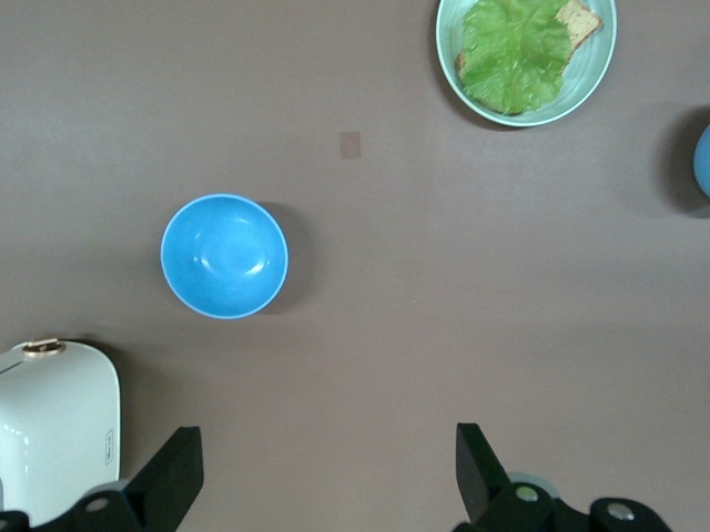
Input: How big is the sideways gap from the hand to the white toaster seen at x=49, y=427, and which way (millimeters)?
Output: 282 left
